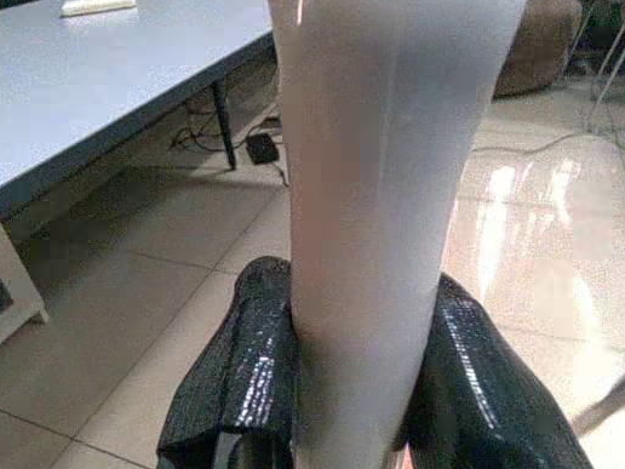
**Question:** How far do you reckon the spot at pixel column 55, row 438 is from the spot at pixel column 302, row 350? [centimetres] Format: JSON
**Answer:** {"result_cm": 99.6}

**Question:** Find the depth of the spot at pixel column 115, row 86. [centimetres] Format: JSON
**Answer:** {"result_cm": 47.0}

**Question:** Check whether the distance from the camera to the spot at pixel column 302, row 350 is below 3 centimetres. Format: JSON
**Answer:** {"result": false}

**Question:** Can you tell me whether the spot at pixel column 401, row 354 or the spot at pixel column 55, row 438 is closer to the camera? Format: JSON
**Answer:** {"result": "spot at pixel column 401, row 354"}

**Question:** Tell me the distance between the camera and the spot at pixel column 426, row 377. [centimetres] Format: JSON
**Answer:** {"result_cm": 7.1}

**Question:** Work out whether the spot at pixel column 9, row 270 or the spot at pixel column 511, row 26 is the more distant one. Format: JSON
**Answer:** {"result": "spot at pixel column 9, row 270"}

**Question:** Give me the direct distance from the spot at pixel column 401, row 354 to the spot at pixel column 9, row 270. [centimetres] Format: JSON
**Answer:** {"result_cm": 119.4}

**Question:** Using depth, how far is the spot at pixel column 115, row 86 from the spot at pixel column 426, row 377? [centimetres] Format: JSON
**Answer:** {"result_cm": 47.7}

